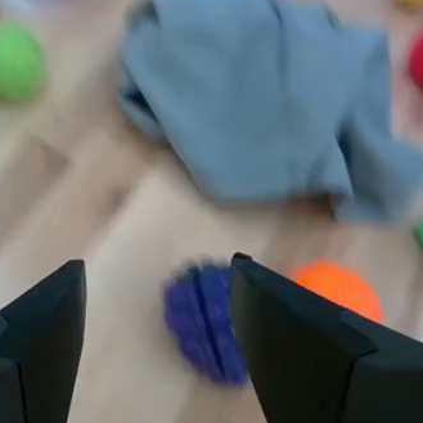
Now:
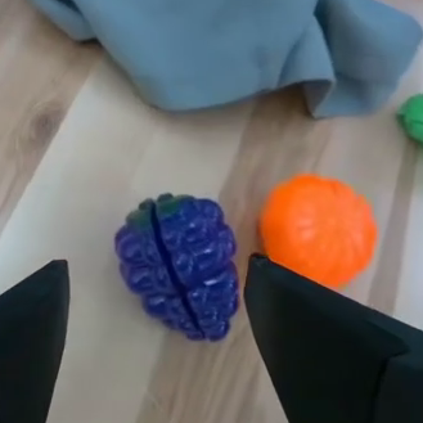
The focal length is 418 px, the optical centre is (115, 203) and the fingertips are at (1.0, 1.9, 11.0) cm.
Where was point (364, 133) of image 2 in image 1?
[383, 241]
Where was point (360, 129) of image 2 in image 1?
[379, 237]
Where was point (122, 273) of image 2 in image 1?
[166, 318]
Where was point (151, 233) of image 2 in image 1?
[193, 289]
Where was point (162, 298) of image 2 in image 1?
[196, 341]
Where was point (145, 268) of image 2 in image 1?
[185, 315]
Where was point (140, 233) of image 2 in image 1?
[185, 288]
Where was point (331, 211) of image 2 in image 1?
[345, 293]
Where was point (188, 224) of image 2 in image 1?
[223, 284]
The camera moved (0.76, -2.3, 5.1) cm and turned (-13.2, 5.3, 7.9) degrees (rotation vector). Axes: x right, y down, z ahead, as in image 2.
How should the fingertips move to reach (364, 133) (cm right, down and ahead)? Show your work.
In image 1: (383, 241)
Lens distortion: small
With the camera's turn undone = (383, 241) rotated by (13.2, -5.3, -7.9) degrees = (331, 112)
Disparity in x = 331 - 364 = -33 px
Pixels from centre = 331 - 115 = 216 px
Depth = (focal length · move right - pixels from centre · move ahead) / disparity = (418 · 0.76 - 216 · 5.1) / (-33) = (317.68 - 1101.6) / (-33) = -783.92 / (-33) = 23.8 cm
Right of the camera ≈ 14.4 cm
Down from the camera ≈ -4.0 cm
From the fingertips = (right, down, depth) - fingertips = (14.4, -4.0, 23.8) - (1.0, 1.9, 11.0) = (13.4, -5.9, 12.8) cm
Between the fingers? no
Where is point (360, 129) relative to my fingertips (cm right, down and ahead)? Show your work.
In image 1: (379, 237)
Lens distortion: small
With the camera's turn undone = (379, 237) rotated by (13.2, -5.3, -7.9) degrees = (327, 108)
Disparity in x = 327 - 360 = -33 px
Pixels from centre = 327 - 115 = 212 px
Depth = (focal length · move right - pixels from centre · move ahead) / disparity = (418 · 0.76 - 212 · 5.1) / (-33) = (317.68 - 1081.2) / (-33) = -763.52 / (-33) = 23.1 cm
Right of the camera ≈ 13.7 cm
Down from the camera ≈ -4.1 cm
From the fingertips = (right, down, depth) - fingertips = (13.7, -4.1, 23.1) - (1.0, 1.9, 11.0) = (12.7, -6.0, 12.1) cm
Between the fingers? no
